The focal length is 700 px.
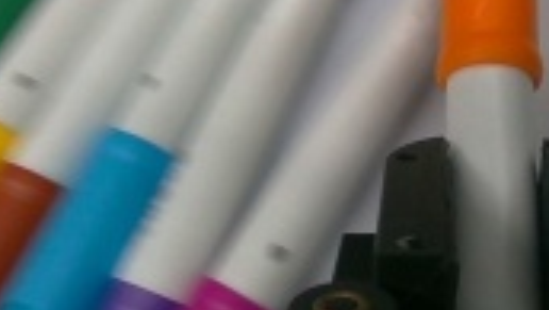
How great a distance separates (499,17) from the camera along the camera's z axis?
0.105 meters

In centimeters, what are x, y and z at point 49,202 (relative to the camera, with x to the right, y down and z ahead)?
(-4.3, 0.9, 15.0)

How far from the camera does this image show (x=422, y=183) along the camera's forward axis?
8.7 centimetres

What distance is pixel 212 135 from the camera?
0.146 metres

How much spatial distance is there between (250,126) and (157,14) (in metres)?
0.036

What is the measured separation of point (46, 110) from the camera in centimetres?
15.8

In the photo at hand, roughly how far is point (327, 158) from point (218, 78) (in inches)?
1.29

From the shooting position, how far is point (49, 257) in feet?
0.464

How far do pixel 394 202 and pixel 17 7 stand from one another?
12.1 centimetres

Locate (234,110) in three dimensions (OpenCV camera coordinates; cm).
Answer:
(-0.7, -0.9, 14.7)

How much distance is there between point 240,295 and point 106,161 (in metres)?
0.040

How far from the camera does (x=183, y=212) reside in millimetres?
140

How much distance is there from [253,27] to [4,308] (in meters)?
0.073

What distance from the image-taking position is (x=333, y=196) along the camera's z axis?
0.136m

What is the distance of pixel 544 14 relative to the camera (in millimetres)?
150

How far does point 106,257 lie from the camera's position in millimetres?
142

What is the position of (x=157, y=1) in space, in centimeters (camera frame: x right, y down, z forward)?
(-2.5, -3.4, 16.4)
